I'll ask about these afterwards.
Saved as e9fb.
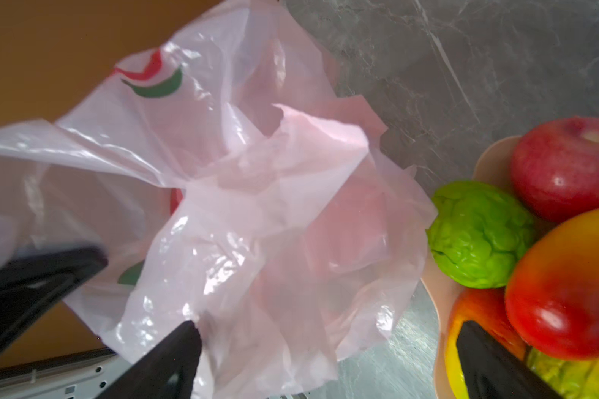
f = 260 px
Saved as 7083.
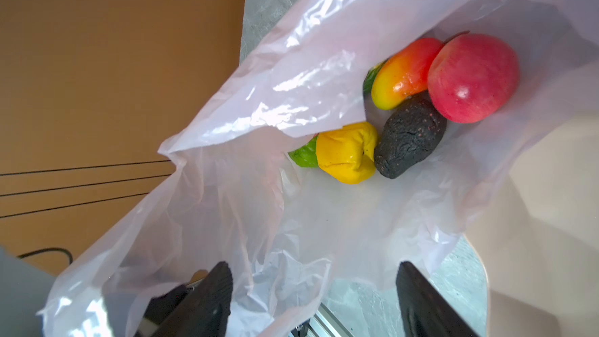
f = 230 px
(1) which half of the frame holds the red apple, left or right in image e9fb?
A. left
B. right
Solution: B. right
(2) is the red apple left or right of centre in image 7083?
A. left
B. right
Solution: B. right
